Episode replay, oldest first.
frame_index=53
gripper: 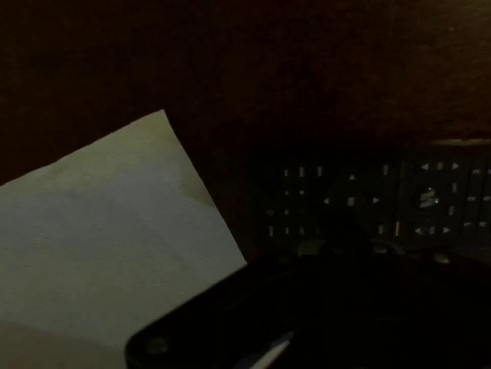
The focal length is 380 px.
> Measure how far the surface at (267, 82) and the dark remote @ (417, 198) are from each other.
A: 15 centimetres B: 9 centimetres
B: 9 centimetres
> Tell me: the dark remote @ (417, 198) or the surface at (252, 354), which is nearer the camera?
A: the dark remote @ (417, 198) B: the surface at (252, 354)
B: the surface at (252, 354)
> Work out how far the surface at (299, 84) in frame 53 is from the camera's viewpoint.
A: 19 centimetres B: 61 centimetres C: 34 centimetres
A: 19 centimetres
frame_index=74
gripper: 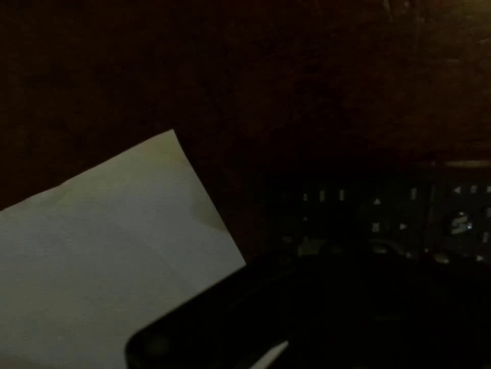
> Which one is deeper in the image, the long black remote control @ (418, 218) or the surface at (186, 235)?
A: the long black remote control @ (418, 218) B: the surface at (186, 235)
B: the surface at (186, 235)
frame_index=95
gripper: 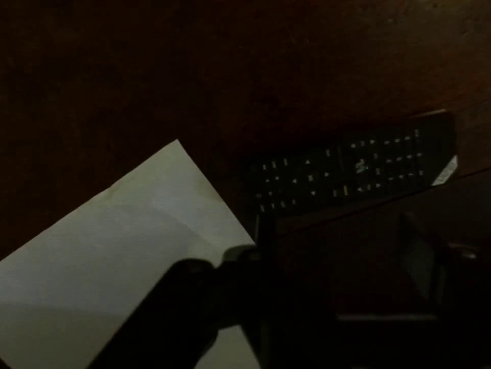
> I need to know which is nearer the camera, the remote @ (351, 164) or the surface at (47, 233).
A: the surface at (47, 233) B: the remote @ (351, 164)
B: the remote @ (351, 164)
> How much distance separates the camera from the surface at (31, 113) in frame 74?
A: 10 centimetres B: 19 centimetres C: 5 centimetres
B: 19 centimetres
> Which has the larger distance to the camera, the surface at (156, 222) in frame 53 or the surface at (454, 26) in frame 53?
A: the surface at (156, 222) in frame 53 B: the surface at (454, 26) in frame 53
A: the surface at (156, 222) in frame 53
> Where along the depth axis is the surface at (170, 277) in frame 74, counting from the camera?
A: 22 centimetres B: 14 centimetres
A: 22 centimetres
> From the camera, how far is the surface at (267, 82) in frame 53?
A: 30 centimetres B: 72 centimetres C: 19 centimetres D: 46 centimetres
C: 19 centimetres
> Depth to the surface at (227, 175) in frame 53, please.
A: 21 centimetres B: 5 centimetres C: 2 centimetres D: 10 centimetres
A: 21 centimetres
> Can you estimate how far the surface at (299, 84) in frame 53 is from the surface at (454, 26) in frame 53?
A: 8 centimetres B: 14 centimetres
A: 8 centimetres
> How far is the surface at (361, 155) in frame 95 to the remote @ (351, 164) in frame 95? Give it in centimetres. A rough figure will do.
1 centimetre
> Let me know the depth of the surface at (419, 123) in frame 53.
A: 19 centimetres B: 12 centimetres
A: 19 centimetres
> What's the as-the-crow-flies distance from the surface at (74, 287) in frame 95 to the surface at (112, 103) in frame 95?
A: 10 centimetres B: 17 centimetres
B: 17 centimetres
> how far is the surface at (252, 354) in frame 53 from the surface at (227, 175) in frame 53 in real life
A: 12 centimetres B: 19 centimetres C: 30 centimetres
A: 12 centimetres
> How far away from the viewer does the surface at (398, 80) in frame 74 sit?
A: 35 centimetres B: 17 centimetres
B: 17 centimetres
